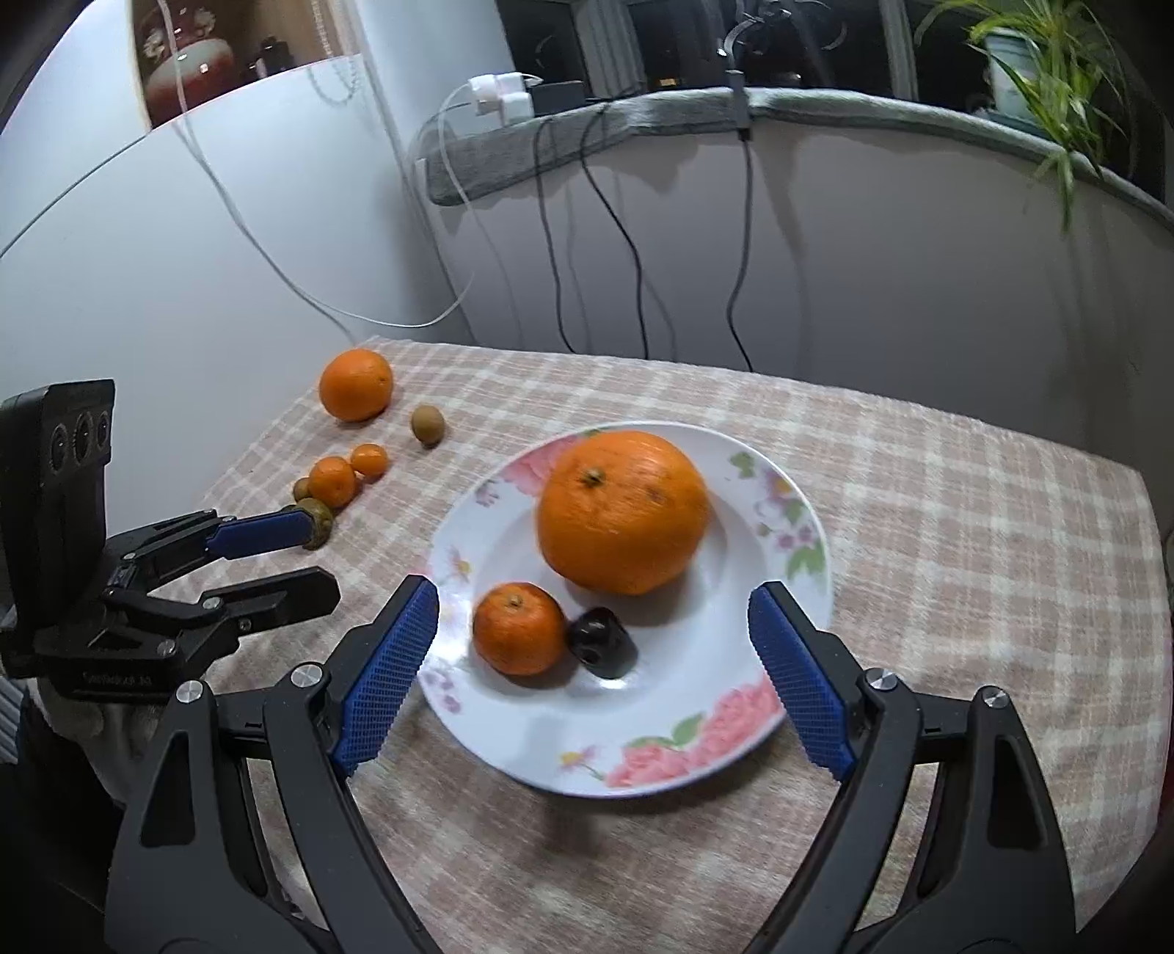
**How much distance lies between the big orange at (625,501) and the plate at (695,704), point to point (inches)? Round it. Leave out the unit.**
3

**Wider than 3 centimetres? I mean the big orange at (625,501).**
yes

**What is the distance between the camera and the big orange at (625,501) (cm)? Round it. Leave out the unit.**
17

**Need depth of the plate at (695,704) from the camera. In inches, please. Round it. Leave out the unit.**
6

